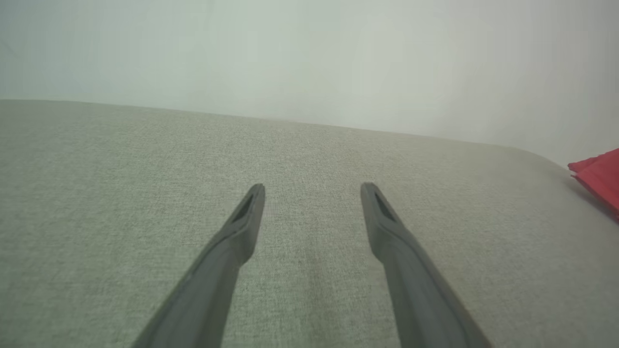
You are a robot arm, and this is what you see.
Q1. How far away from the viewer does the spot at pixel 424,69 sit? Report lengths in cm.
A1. 50.9 cm

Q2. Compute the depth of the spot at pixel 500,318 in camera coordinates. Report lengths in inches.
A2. 5.7 in

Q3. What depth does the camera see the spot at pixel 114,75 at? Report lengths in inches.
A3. 15.2 in

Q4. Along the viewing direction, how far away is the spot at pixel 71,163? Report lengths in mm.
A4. 171 mm

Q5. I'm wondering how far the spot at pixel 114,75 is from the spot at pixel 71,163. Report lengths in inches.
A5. 12.5 in

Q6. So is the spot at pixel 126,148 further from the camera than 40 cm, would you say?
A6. No

